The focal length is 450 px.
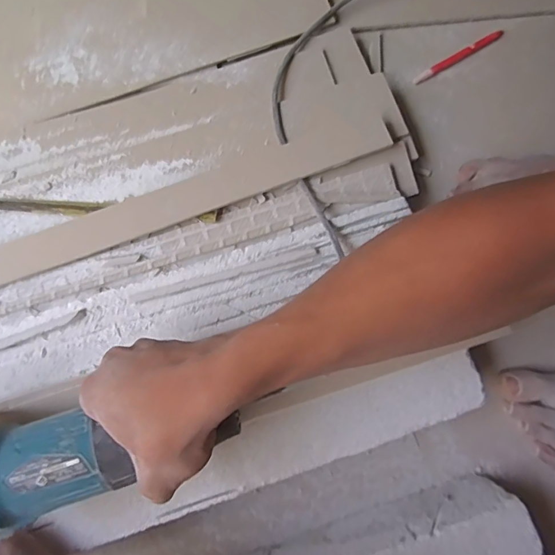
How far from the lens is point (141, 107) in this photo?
1.507 feet

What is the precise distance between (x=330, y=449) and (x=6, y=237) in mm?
365

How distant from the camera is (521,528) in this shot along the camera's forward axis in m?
0.434

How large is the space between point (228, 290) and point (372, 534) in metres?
0.251

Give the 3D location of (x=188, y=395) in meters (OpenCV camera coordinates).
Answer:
(-0.055, 0.069, 0.278)

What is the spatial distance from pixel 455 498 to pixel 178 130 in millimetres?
445

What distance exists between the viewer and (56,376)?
397mm

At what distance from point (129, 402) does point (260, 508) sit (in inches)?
9.87

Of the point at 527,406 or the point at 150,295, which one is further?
the point at 527,406

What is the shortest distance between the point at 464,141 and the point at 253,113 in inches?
10.04

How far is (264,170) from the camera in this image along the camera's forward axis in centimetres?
45.3

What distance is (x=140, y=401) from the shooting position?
0.949 feet

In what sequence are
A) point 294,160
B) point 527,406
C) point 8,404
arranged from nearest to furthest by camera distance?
point 8,404
point 294,160
point 527,406

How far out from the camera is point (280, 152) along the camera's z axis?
454 mm

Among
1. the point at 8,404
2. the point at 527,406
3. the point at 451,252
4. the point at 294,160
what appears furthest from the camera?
the point at 527,406

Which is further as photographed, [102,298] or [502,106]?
[502,106]

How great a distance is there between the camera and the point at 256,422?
0.410m

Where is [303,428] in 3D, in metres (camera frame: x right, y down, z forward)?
(0.020, 0.128, 0.421)

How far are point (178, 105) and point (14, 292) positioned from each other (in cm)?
25.5

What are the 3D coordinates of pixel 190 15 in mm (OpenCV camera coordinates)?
(-103, -310, 487)

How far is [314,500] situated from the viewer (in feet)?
1.599

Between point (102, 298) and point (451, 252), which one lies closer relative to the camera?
point (451, 252)

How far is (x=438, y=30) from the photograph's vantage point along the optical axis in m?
0.532
